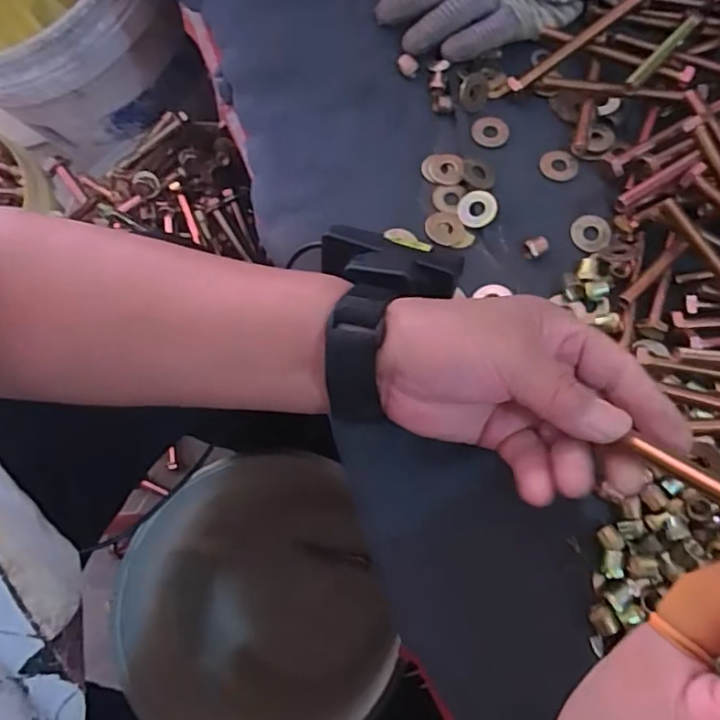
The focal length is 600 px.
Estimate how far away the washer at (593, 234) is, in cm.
38.4
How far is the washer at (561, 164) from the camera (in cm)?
39.7
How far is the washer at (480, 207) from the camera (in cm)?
38.2
